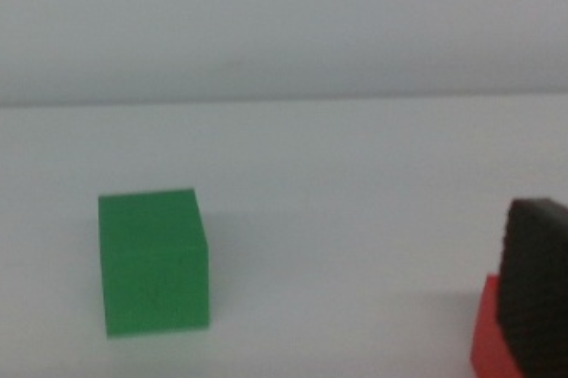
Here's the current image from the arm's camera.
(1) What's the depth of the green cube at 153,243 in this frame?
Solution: 34.7 centimetres, roughly.
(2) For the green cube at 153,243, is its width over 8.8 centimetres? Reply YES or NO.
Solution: NO
